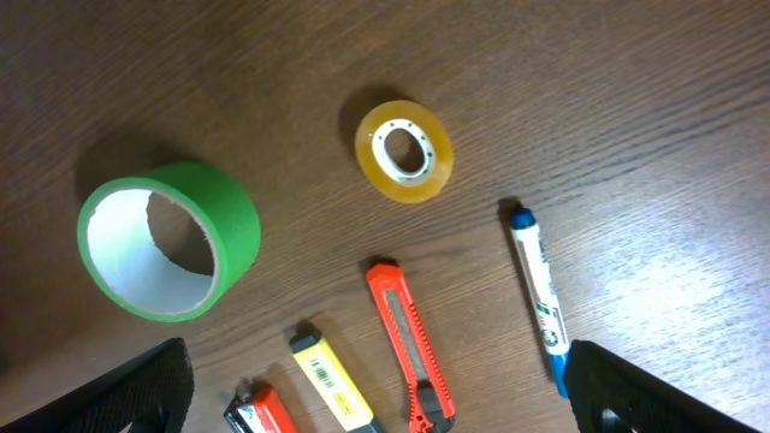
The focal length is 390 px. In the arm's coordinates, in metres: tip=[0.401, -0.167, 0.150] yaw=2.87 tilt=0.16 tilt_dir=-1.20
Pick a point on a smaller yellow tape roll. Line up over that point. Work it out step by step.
Smaller yellow tape roll: pixel (407, 187)
Spot straight below the gripper: (405, 204)
Gap right in the image ~ 0.000 m
Gap up in the image ~ 0.009 m
Image right, in the arm's axes = (cos(yaw), sin(yaw)) = (cos(2.87), sin(2.87)) = (-0.963, 0.268)
Image up, in the arm's axes = (-sin(yaw), cos(yaw)) = (-0.268, -0.963)
Move = gap right * image right + gap up * image up = 0.000 * (-0.963, 0.268) + 0.009 * (-0.268, -0.963) = (-0.002, -0.009) m
Target = tip + move = (0.401, -0.167) + (-0.002, -0.009) = (0.399, -0.176) m
Distance to move = sqrt((-0.002)**2 + (-0.009)**2) = 0.009 m
Lined up before moving (within 0.02 m)? 0.009 < 0.02, so yes
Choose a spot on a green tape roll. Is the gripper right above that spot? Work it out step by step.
Green tape roll: pixel (166, 294)
Spot straight below the gripper: (405, 204)
Gap right in the image ~ -0.152 m
Gap up in the image ~ -0.062 m
Image right, in the arm's axes = (cos(yaw), sin(yaw)) = (cos(2.87), sin(2.87)) = (-0.963, 0.268)
Image up, in the arm's axes = (-sin(yaw), cos(yaw)) = (-0.268, -0.963)
Move = gap right * image right + gap up * image up = -0.152 * (-0.963, 0.268) + (-0.062) * (-0.268, -0.963) = (0.163, 0.019) m
Target = tip + move = (0.401, -0.167) + (0.163, 0.019) = (0.564, -0.148) m
Distance to move = sqrt(0.163**2 + 0.019**2) = 0.164 m
Lined up (within 0.02 m)? 0.164 >= 0.02, so no
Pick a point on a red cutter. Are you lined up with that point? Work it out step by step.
Red cutter: pixel (431, 404)
Spot straight below the gripper: (405, 204)
Gap right in the image ~ 0.021 m
Gap up in the image ~ -0.151 m
Image right, in the arm's axes = (cos(yaw), sin(yaw)) = (cos(2.87), sin(2.87)) = (-0.963, 0.268)
Image up, in the arm's axes = (-sin(yaw), cos(yaw)) = (-0.268, -0.963)
Move = gap right * image right + gap up * image up = 0.021 * (-0.963, 0.268) + (-0.151) * (-0.268, -0.963) = (0.020, 0.151) m
Target = tip + move = (0.401, -0.167) + (0.020, 0.151) = (0.421, -0.016) m
Distance to move = sqrt(0.020**2 + 0.151**2) = 0.152 m
Lined up (within 0.02 m)? 0.152 >= 0.02, so no
